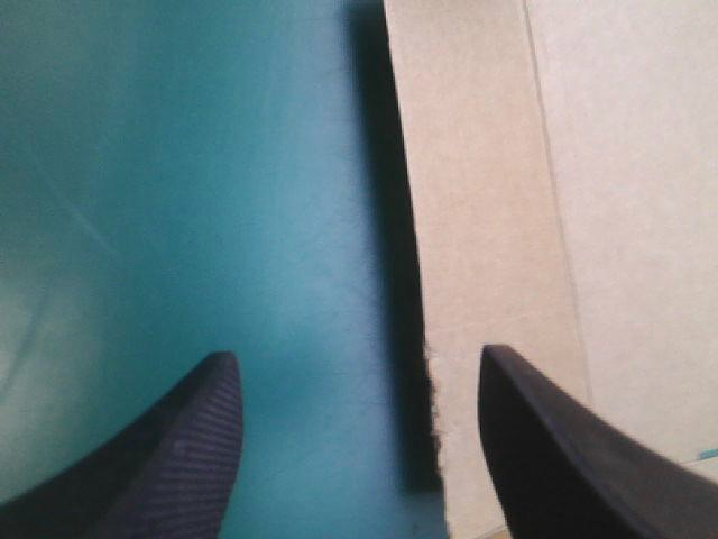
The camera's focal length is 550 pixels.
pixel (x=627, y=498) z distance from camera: 6.5 cm
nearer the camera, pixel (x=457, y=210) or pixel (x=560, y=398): Pixel (x=560, y=398)
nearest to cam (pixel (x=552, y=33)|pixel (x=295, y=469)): Pixel (x=295, y=469)
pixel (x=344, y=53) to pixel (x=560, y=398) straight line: 22.1 cm
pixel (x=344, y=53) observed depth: 27.5 cm
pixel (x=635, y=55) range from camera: 30.6 cm
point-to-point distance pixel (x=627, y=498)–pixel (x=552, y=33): 28.3 cm
